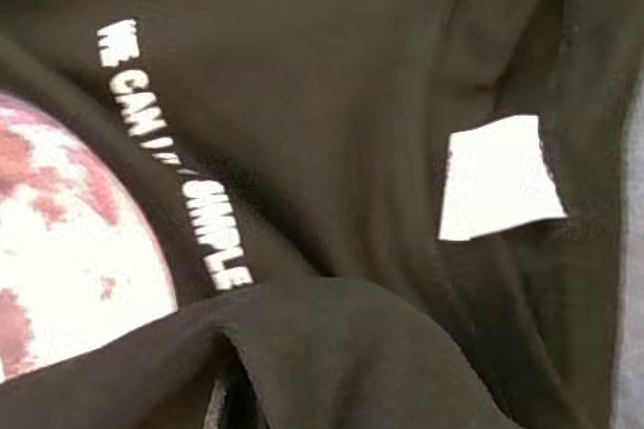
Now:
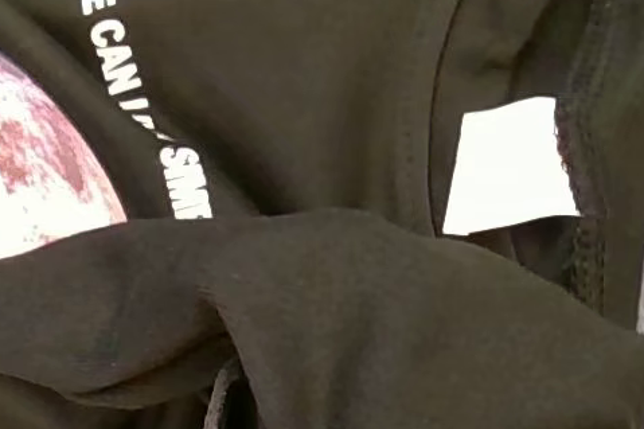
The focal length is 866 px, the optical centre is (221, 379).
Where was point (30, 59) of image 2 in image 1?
[60, 108]
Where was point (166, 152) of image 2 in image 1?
[190, 185]
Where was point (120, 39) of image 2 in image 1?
[143, 86]
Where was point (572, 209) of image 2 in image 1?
[558, 212]
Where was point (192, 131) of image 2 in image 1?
[213, 163]
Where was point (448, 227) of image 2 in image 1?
[445, 236]
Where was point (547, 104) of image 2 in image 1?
[530, 121]
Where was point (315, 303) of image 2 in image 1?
[338, 311]
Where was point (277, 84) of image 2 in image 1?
[285, 117]
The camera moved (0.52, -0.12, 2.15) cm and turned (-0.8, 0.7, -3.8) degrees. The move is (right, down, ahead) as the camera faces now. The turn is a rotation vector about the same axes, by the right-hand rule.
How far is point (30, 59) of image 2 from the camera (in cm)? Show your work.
In image 1: (60, 108)
Lens distortion: small
Corrected for the turn = (60, 108) rotated by (0.8, -0.7, 3.8) degrees = (67, 84)
Parallax in x = 67 - 30 = 37 px
Pixels from centre = 67 - 221 = -154 px
Depth = (focal length * move right - pixels from centre * move ahead) / parallax = (866 * 0.52 - (-154) * 2.15) / 37 = (450.32 - (-331.1)) / 37 = 781.42 / 37 = 21.1 cm
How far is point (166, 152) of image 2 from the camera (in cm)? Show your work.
In image 1: (190, 185)
Lens distortion: small
Corrected for the turn = (190, 185) rotated by (0.8, -0.7, 3.8) degrees = (193, 170)
Parallax in x = 193 - 166 = 27 px
Pixels from centre = 193 - 221 = -28 px
Depth = (focal length * move right - pixels from centre * move ahead) / parallax = (866 * 0.52 - (-28) * 2.15) / 27 = (450.32 - (-60.2)) / 27 = 510.52 / 27 = 18.9 cm
